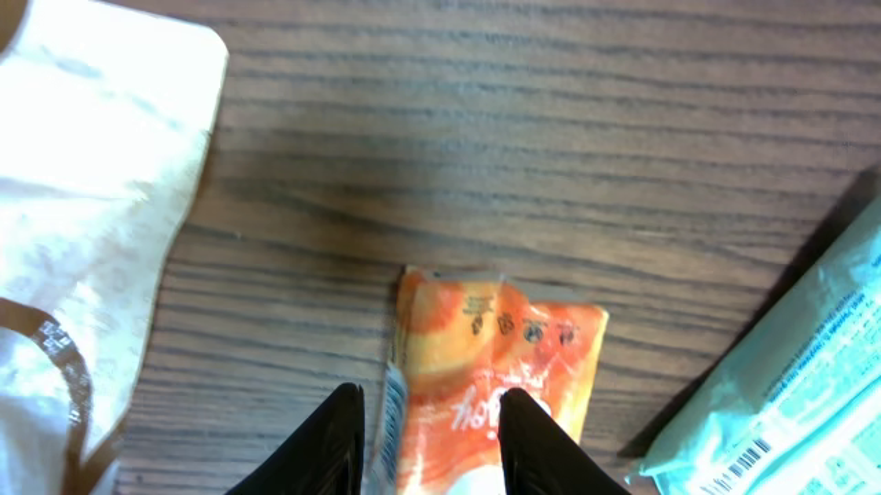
| range to the teal packet seen at <775, 428> | 12.9 centimetres |
| the teal packet seen at <775, 428> L-R distance from jaws | Right: 9.9 centimetres |
